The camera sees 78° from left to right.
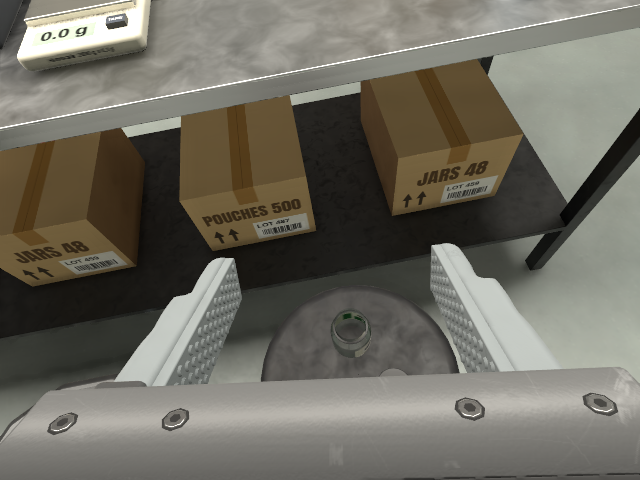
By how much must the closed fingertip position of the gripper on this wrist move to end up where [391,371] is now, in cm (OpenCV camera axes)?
(10.7, 19.3, 45.7)

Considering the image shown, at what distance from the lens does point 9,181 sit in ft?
3.296

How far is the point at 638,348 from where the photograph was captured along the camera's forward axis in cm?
114.1

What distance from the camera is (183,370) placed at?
105 millimetres

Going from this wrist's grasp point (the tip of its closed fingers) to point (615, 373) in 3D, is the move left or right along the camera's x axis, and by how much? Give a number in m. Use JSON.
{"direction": "right", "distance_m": 0.047}

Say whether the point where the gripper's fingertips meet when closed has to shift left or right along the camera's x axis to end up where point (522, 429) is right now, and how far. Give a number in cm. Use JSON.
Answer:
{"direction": "right", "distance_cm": 2.6}

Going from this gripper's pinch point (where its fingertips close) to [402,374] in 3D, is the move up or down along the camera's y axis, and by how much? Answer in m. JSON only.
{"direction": "down", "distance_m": 0.196}

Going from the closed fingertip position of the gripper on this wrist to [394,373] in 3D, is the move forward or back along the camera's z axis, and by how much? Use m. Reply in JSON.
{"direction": "forward", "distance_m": 0.455}

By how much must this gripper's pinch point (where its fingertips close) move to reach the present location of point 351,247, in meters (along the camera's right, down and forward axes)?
(0.081, 0.007, 0.926)

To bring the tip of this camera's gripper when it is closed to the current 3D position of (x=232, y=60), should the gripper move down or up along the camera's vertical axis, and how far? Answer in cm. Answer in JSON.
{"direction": "up", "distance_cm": 25.4}

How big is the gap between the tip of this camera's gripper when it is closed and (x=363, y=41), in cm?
45.9

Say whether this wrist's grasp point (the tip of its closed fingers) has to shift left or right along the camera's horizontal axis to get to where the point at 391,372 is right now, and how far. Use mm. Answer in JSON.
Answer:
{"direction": "right", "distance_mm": 107}

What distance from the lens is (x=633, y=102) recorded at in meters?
1.623

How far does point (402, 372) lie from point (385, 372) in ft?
0.086

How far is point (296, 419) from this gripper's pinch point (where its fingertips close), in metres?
0.098

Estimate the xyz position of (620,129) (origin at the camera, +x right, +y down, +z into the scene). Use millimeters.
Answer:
(1183, -435, 1557)

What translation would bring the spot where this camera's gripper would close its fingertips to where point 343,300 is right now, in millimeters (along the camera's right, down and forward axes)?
(36, 94, 540)

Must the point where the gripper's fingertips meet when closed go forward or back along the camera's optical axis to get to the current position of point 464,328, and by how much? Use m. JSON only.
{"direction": "back", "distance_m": 0.046}
